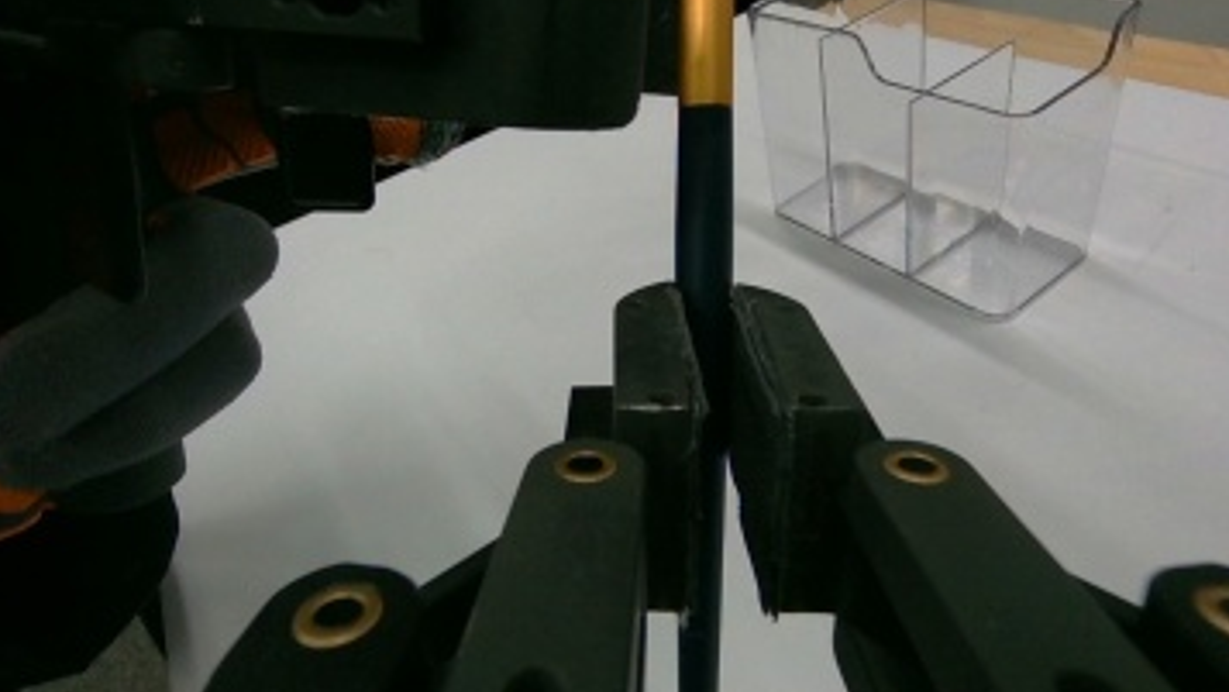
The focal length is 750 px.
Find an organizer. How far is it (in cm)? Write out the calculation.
Position in the image: (920, 197)
Edge pixels: (762, 119), (1104, 163)
Apparent size = sqrt((1104 - 762)**2 + (163 - 119)**2) = 345 px
Real size ~ 13.3 cm
Distance from the camera = focal length * real size / apparent size = 750 * 13.3 / 345 = 28.9 cm
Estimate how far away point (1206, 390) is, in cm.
23.8
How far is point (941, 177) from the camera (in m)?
0.264
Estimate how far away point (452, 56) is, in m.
0.071
